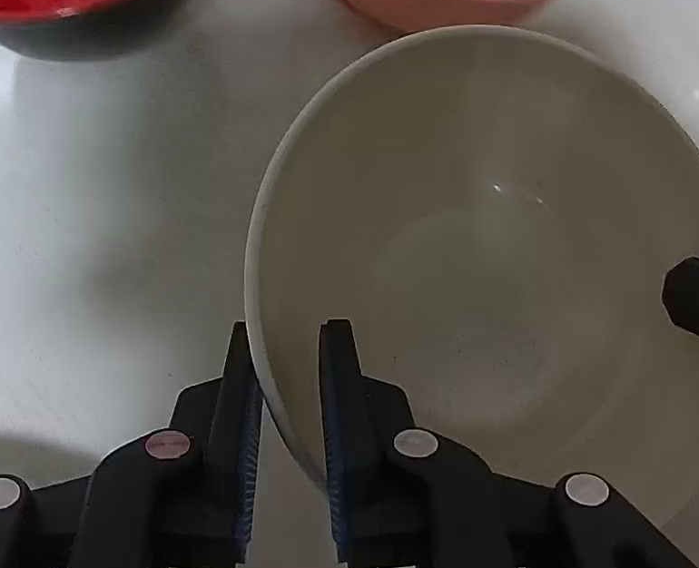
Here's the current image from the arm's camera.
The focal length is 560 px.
> What depth does the camera see pixel (530,514) at? A rough figure will do. Write numbers in words.
Seventy-three millimetres.
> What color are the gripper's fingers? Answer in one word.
Black
> distance from camera to pixel (444,368)? A rough figure will do. Write numbers in words.
One hundred fifty-six millimetres.
> Let me know whether pixel (313,40) is farther from the camera than 100 millimetres.
Yep.
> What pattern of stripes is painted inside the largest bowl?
There are no stripes; the inside of the largest bowl is plain.
> Tell me the distance between the camera and the plain off-white bowl at pixel (488,215). A rough figure will do. Write numbers in words.
One hundred sixty-four millimetres.
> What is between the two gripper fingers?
The rim of the large bowl
